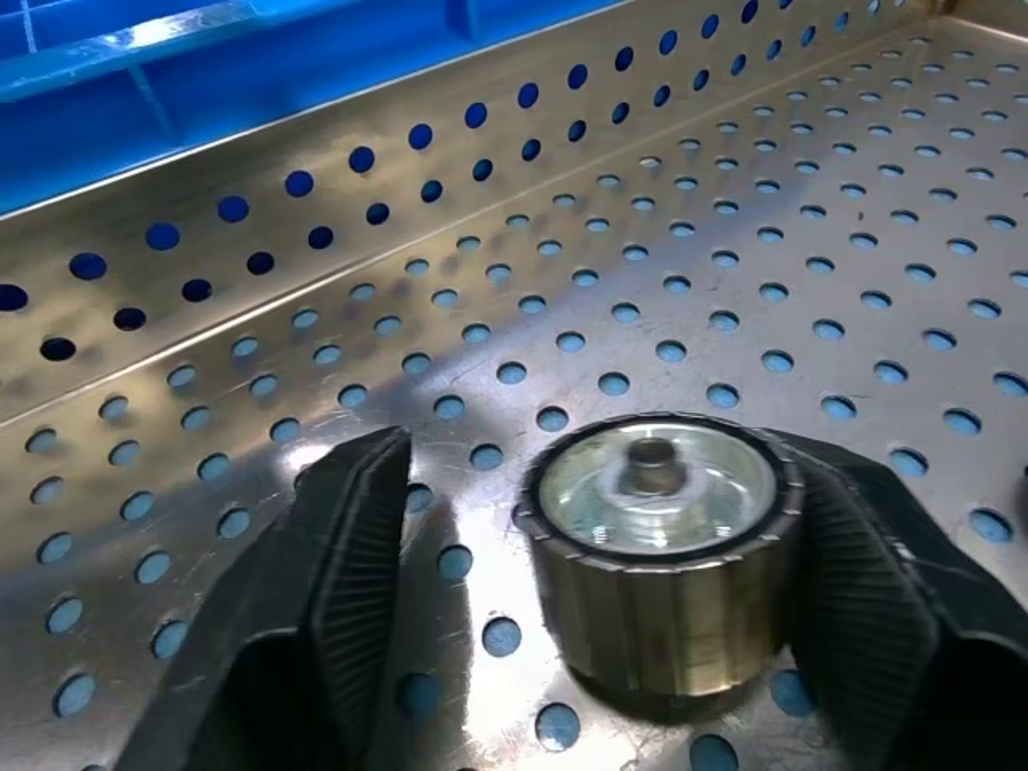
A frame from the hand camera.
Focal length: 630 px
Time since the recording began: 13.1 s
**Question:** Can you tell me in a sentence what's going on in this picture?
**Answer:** A shiny metal cylinder with a small stub in its recessed top sits near a gripper's dark ridged fingers on a perforated metal tray, with something blue behind it.

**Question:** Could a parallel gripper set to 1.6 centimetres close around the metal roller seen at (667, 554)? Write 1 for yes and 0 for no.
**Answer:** 0

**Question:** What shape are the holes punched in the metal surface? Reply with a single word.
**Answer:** Round

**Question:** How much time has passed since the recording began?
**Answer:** 13.1 seconds have passed since the recording began.

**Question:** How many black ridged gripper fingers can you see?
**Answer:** Two fingers

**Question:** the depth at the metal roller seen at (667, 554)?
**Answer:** 7.2 centimetres.

